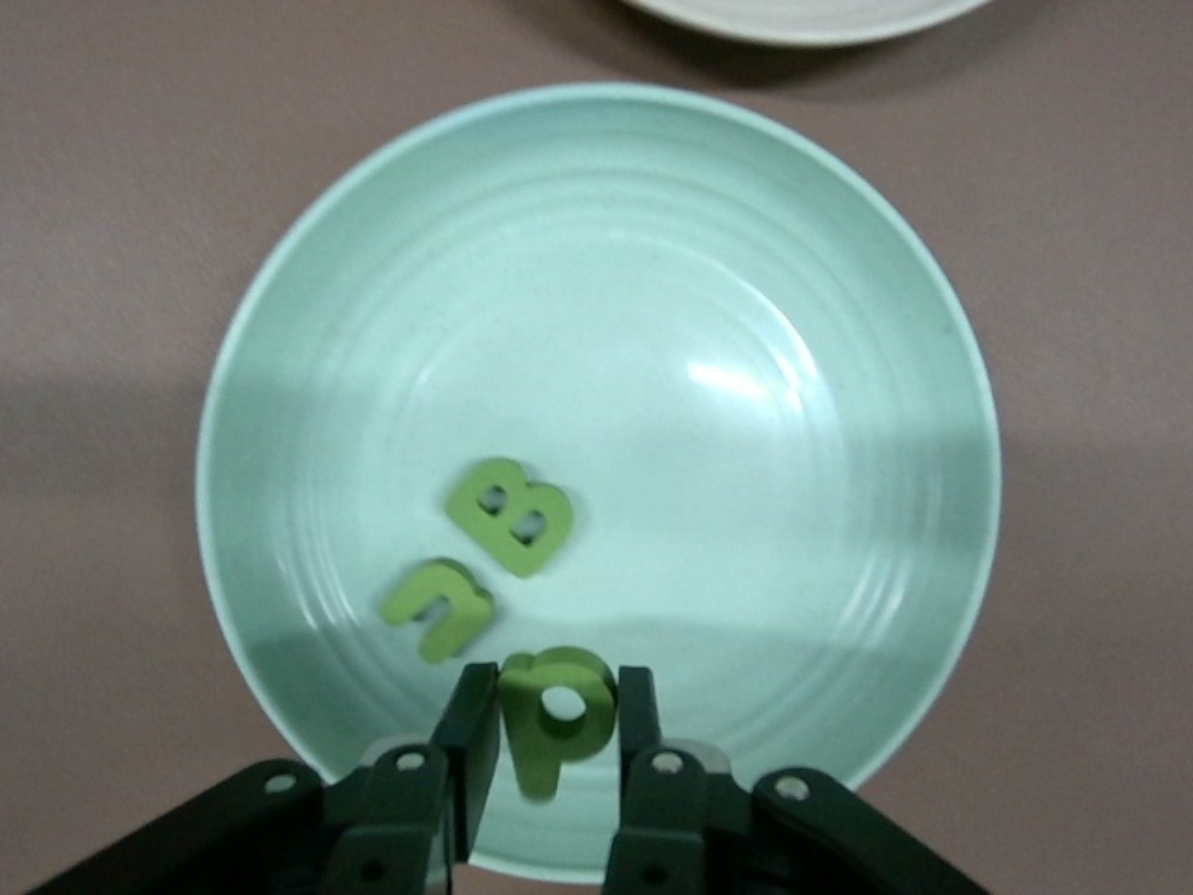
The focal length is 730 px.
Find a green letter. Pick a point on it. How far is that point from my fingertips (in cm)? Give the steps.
Where the fingertips would meet: at (557, 728), depth ≈ 16.4 cm
Green letter: at (515, 517), depth ≈ 18.7 cm
Forward = object depth - fingertip depth = 18.7 - 16.4 = 2.3 cm
Right of the fingertips ≈ -1.2 cm
Down from the fingertips ≈ -4.6 cm
Distance = sqrt(forward^2 + right^2 + down^2) = sqrt(2.3^2 + (-1.2)^2 + (-4.6)^2) = 5.3 cm
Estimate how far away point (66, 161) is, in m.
0.183
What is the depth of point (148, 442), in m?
0.191
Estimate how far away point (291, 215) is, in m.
0.188
